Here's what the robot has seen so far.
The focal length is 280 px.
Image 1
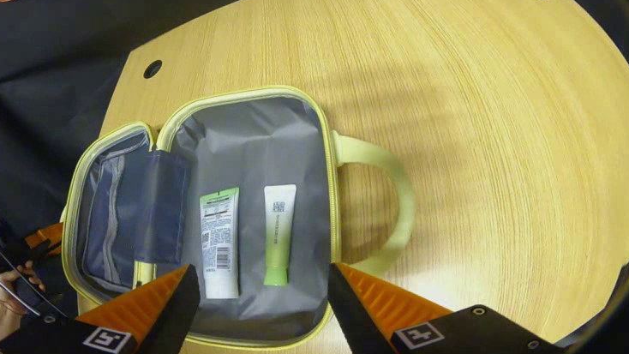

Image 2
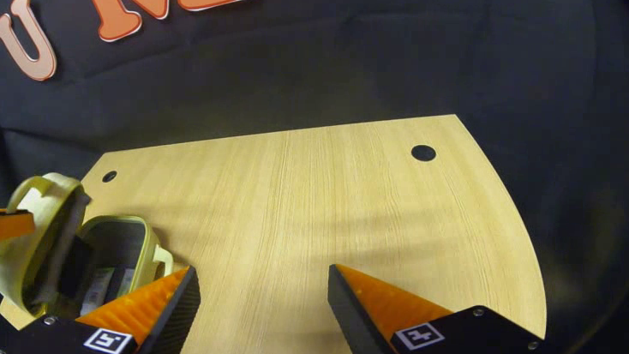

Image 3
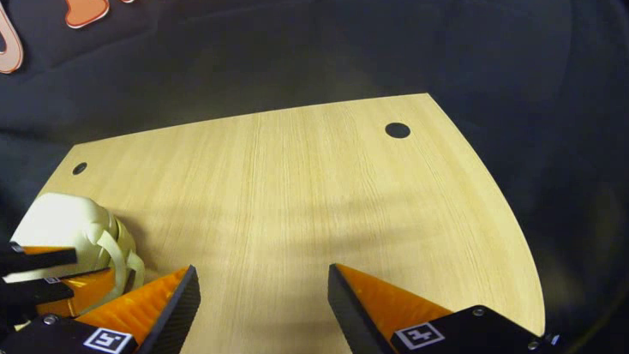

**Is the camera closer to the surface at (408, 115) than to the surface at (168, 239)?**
no

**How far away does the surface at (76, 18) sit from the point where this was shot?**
around 305 mm

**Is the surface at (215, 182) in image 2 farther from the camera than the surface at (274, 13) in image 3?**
yes

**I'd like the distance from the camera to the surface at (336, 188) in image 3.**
around 472 mm

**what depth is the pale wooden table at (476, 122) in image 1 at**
around 279 mm

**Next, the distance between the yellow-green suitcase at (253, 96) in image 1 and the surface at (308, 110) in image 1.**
around 64 mm

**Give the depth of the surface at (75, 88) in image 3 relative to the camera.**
around 457 mm

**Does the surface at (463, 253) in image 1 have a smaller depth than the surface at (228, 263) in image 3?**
yes

